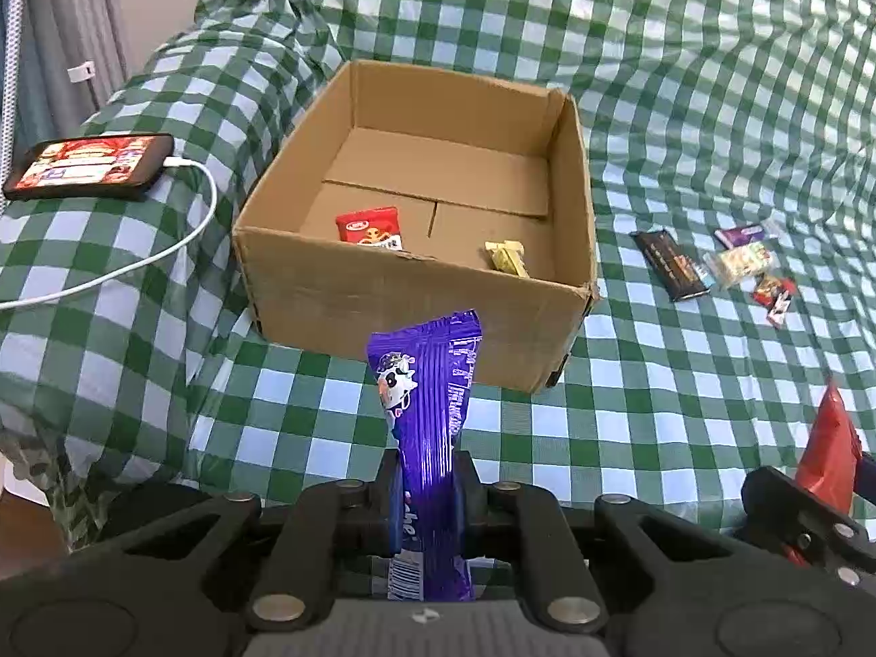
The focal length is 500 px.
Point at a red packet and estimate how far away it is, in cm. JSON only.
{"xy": [370, 227], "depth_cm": 50.7}
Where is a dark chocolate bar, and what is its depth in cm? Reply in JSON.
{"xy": [672, 264], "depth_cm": 55.7}
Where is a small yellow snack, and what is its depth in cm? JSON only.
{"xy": [507, 257], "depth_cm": 48.0}
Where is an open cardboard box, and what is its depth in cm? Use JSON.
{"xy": [416, 301], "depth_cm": 38.2}
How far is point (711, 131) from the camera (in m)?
0.668
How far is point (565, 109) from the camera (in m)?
0.555
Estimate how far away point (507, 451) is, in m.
0.417
